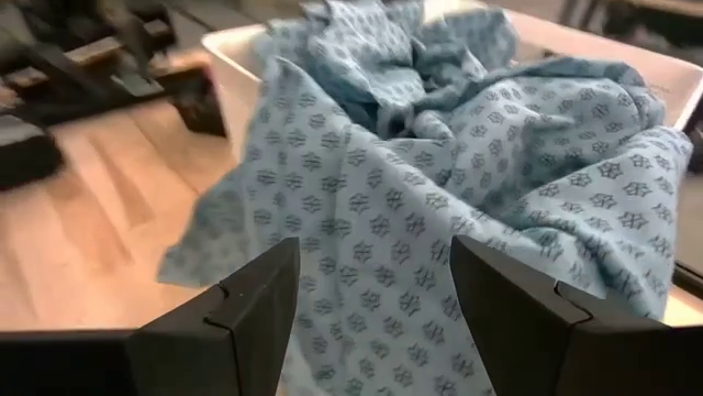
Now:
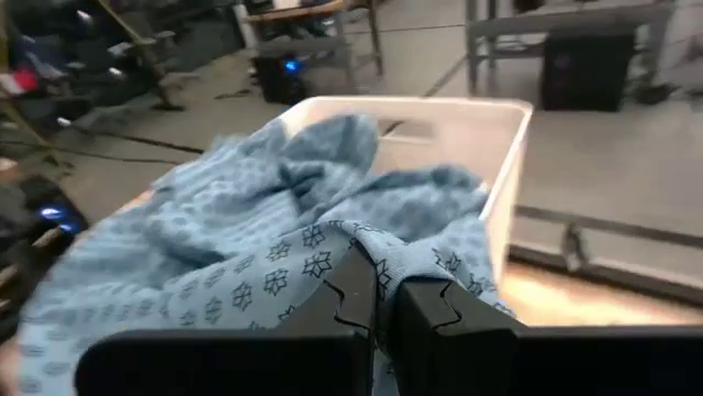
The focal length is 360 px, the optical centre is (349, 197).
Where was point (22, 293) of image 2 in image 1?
[106, 66]
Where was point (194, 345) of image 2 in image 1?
on the gripper
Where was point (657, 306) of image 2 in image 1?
out of view
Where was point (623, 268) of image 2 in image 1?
[687, 264]
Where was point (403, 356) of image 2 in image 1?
on the gripper
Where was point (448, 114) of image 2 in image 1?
[592, 52]
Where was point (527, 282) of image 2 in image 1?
hidden
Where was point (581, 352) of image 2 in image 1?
on the gripper
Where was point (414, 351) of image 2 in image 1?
on the gripper
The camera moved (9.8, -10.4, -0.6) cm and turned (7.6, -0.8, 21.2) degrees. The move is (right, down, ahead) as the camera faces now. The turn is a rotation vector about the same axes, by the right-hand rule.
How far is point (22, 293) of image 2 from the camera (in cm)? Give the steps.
Same point in image 1: (106, 66)
Lens distortion: small
With the camera's turn undone = (106, 66) rotated by (-7.6, 0.8, -21.2) degrees = (97, 209)
Parallax in y = 209 − 293 = -84 px
Pixels from centre = 209 − 197 = 12 px
Depth = (focal length × move down − pixels from centre × move ahead) / parallax = (360 × (-10.4) − 12 × (-0.6)) / (-84) = (-3744 − (-7.2)) / (-84) = -3736.8 / (-84) = 44.5 cm
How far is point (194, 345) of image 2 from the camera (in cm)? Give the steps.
Same point in image 1: it moves with the camera, so can't triangulate
Depth by eye ≈ 3.5 cm
